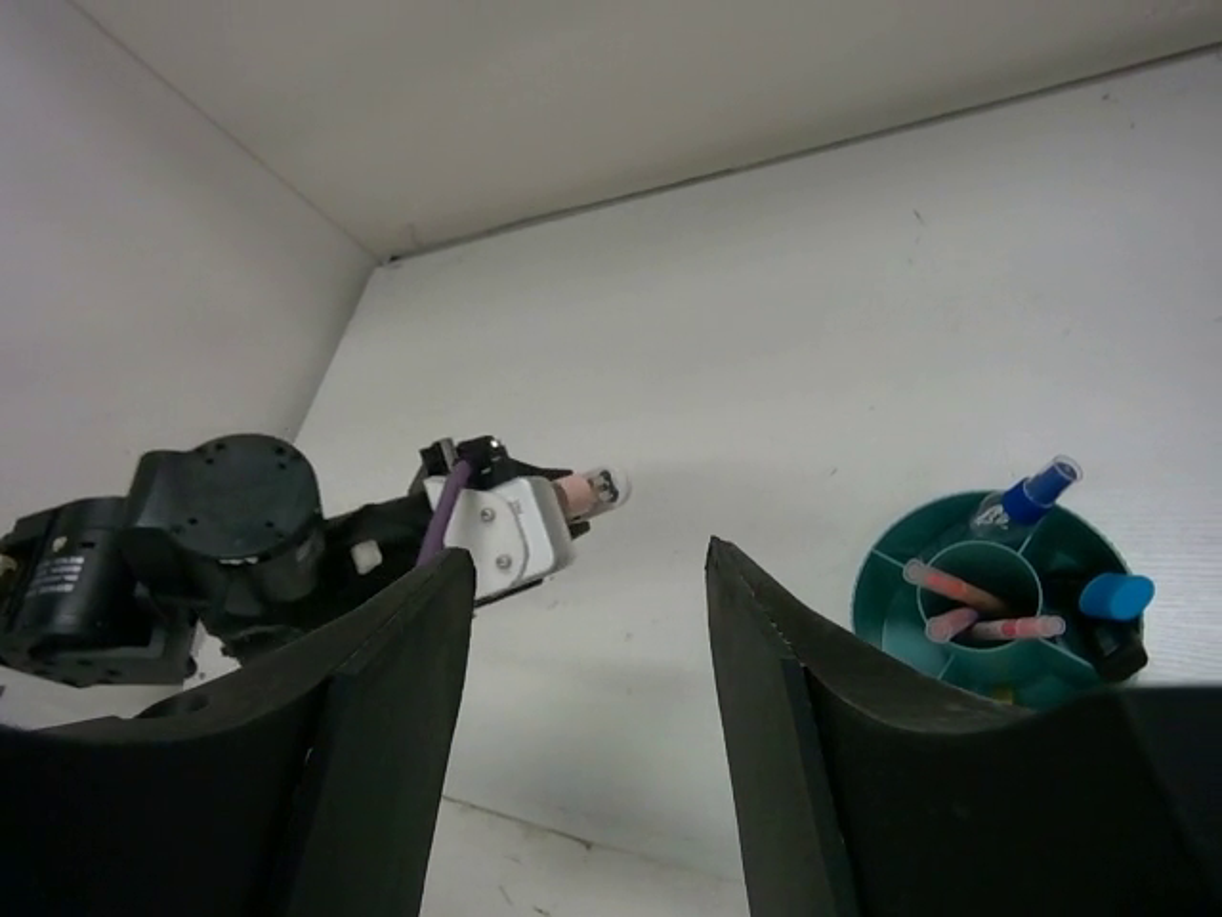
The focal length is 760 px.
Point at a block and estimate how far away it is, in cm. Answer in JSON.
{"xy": [596, 493], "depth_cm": 42.8}
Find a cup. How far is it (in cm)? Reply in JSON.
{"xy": [883, 583], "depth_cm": 47.1}
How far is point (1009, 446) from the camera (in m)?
0.552
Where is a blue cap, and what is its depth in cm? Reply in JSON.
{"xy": [1032, 493], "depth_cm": 41.0}
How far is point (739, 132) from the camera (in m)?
0.828
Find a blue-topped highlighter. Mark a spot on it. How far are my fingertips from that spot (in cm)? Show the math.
Where the fingertips would meet: at (588, 561), depth ≈ 14.9 cm
Blue-topped highlighter: at (1116, 598), depth ≈ 36.8 cm
Ahead = object depth − fingertip depth = 36.8 − 14.9 = 21.9 cm
Right of the fingertips ≈ 25.2 cm
Down from the fingertips ≈ 4.7 cm
Total distance = √(ahead² + right² + down²) = √(21.9² + 25.2² + 4.7²) = 33.7 cm
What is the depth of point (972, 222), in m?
0.660
